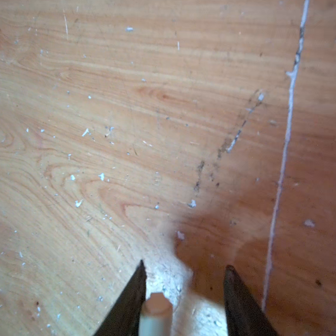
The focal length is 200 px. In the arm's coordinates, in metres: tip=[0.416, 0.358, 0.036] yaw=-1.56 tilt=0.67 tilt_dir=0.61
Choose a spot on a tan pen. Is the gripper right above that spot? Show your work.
Tan pen: pixel (156, 317)
Going straight down, the gripper lands at: (182, 276)
Gap right in the image ≈ 0.000 m
Gap up in the image ≈ -0.004 m
Image right, in the arm's axes = (cos(yaw), sin(yaw)) = (cos(-1.56), sin(-1.56)) = (0.011, -1.000)
Image up, in the arm's axes = (-sin(yaw), cos(yaw)) = (1.000, 0.011)
Move = gap right · image right + gap up · image up = 0.000 · (0.011, -1.000) + (-0.004) · (1.000, 0.011) = (-0.004, 0.000) m
Target = tip + move = (0.416, 0.358) + (-0.004, 0.000) = (0.412, 0.358) m
Distance to move = √((-0.004)² + 0.000²) = 0.004 m
Lined up (within 0.02 m)? 0.004 < 0.02, so yes
